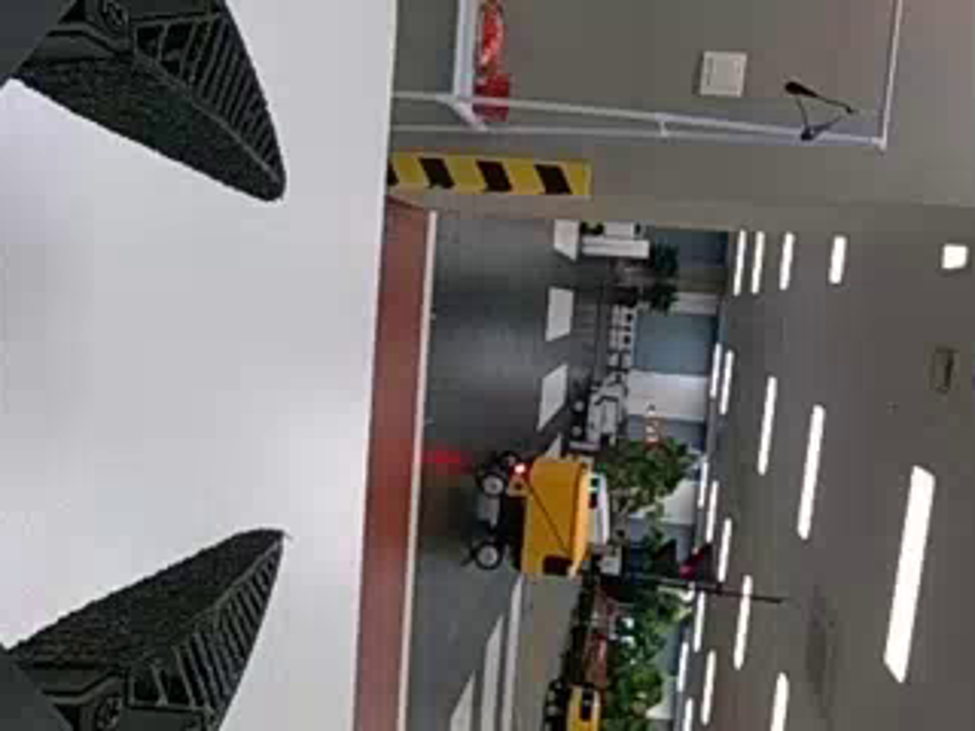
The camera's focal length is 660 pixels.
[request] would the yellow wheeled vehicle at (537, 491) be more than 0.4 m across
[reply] Yes
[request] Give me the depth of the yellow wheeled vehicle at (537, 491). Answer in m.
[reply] Approx. 4.39 m
